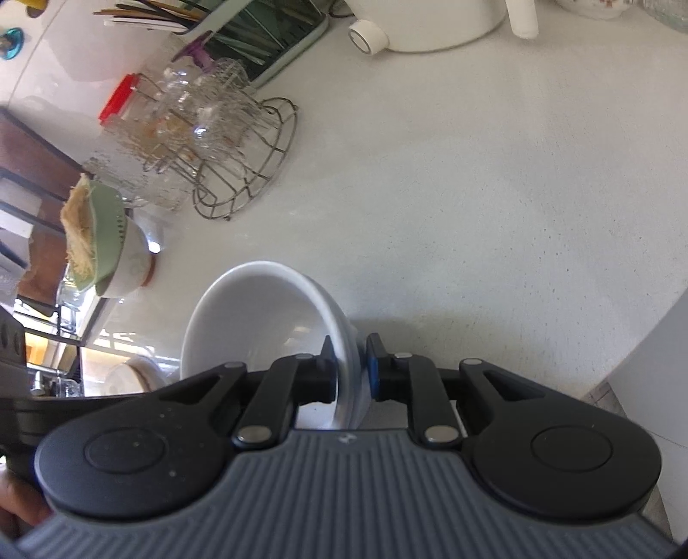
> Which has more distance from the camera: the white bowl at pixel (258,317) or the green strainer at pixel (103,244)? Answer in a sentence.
Of the green strainer at pixel (103,244) and the white bowl at pixel (258,317), the more remote from the camera is the green strainer.
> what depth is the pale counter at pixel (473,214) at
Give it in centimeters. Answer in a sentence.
The distance from the camera to the pale counter at pixel (473,214) is 19.1 cm.
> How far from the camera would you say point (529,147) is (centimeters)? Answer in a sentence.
From the lens, point (529,147) is about 18.3 cm away.
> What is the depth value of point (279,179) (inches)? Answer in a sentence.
Point (279,179) appears at a camera distance of 11.6 in.
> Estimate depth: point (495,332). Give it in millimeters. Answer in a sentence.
The depth of point (495,332) is 164 mm.
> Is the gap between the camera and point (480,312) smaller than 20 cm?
yes
